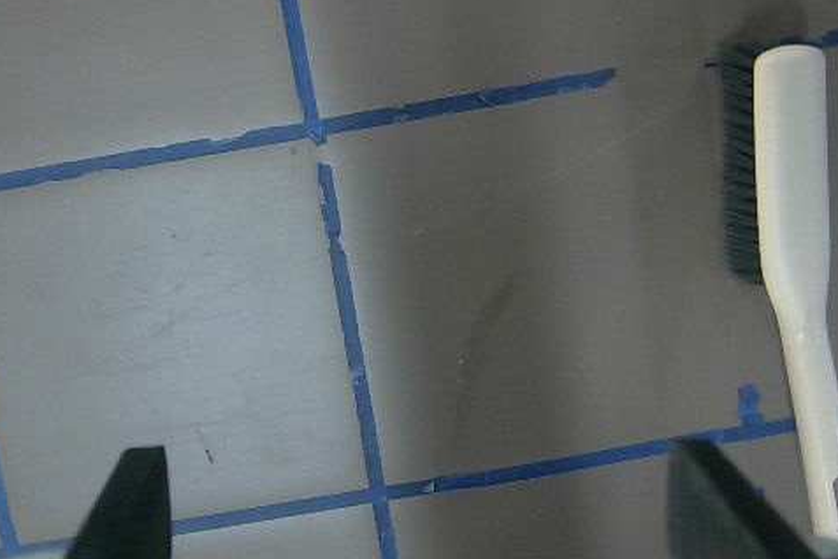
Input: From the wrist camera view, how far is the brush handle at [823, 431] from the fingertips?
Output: 16.3 in
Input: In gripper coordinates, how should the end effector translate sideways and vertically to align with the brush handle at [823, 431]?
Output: 10.3 in right / 4.9 in down
